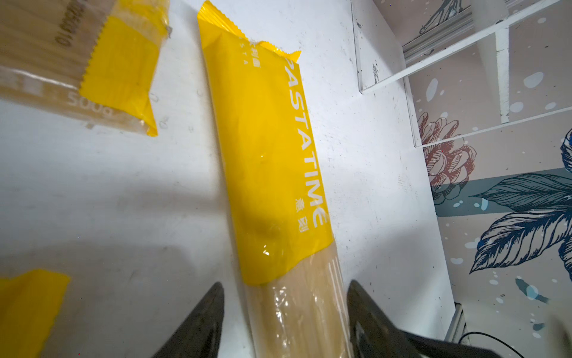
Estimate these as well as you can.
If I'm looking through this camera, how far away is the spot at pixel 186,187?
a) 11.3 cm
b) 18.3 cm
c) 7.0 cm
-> a)
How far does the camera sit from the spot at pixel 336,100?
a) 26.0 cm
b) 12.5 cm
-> a)
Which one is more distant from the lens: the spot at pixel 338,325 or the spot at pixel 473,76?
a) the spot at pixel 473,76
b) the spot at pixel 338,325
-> a)
